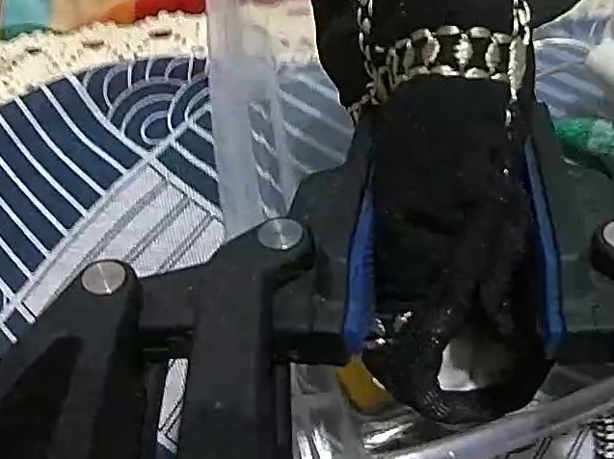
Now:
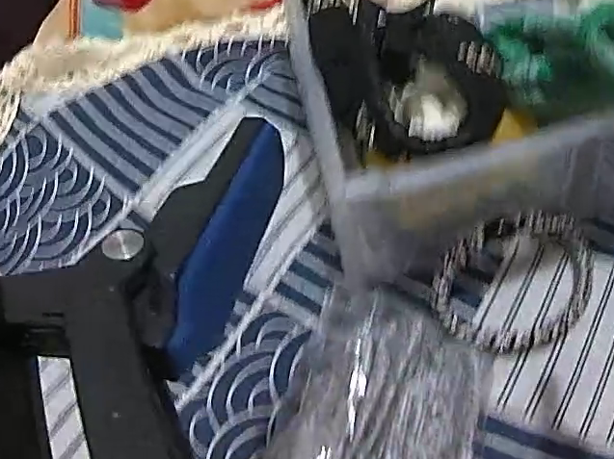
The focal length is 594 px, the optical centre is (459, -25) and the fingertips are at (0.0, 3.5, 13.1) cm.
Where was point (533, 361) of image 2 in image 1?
out of view
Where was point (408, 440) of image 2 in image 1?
out of view
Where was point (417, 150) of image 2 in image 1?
[415, 410]
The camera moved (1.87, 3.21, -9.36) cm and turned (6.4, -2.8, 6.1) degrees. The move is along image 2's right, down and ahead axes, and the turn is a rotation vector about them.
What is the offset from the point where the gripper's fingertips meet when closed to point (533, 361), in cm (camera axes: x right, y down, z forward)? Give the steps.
Same point in image 1: out of view, so can't triangulate
Depth by eye ~ 17.9 cm
Right of the camera ~ 2.7 cm
Down from the camera ~ 13.8 cm
From the fingertips = (right, down, depth) - fingertips = (2.7, 13.8, 17.9) - (0.0, 3.5, 13.1) = (2.7, 10.3, 4.8) cm
Would the fingertips close on that exact spot? no
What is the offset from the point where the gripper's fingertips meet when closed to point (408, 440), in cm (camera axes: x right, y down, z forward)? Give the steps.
Same point in image 1: out of view, so can't triangulate
Depth by eye ~ 13.1 cm
Right of the camera ~ -1.5 cm
Down from the camera ~ 13.3 cm
From the fingertips = (right, down, depth) - fingertips = (-1.5, 13.3, 13.1) - (0.0, 3.5, 13.1) = (-1.5, 9.8, 0.0) cm
Would the fingertips close on that exact spot? no
